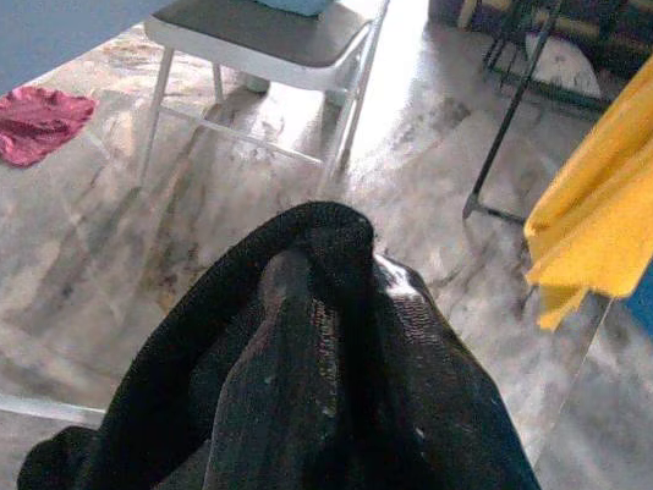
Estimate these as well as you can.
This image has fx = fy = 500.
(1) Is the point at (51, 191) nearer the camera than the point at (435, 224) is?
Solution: Yes.
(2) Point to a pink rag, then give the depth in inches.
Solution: (28, 124), 44.1 inches
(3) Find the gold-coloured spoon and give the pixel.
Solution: No gold-coloured spoon in this image.
